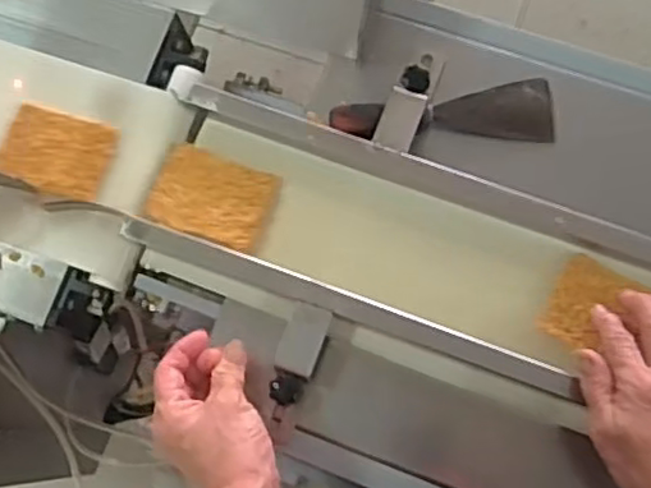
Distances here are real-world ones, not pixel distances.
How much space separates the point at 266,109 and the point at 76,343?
0.42 metres

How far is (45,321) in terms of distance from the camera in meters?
0.67

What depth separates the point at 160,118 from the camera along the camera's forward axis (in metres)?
0.69

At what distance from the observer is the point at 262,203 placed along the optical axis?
0.65m

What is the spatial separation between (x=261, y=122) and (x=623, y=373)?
1.098ft

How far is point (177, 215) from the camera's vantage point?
0.65m

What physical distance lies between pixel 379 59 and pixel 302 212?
0.15 metres

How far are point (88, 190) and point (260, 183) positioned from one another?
14.1 cm

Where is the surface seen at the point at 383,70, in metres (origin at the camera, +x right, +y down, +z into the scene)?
(0.049, -0.146, 0.686)

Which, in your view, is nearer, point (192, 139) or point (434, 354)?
point (434, 354)

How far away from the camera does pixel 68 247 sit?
2.207ft

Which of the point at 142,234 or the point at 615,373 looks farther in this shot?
the point at 142,234

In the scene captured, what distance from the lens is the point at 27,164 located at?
2.215 feet

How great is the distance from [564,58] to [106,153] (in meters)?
0.38

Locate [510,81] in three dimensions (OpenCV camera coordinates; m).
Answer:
(0.155, -0.136, 0.680)

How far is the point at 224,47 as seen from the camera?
0.72 m

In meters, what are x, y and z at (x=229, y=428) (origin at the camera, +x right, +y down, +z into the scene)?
(-0.063, 0.121, 0.533)

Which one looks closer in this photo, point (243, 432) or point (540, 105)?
point (243, 432)

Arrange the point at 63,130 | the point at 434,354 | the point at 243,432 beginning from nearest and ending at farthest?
the point at 243,432 < the point at 434,354 < the point at 63,130

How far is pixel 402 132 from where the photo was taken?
65.0 cm

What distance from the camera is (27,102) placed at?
2.232 feet

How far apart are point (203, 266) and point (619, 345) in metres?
0.32

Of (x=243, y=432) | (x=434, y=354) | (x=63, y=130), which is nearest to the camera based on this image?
(x=243, y=432)
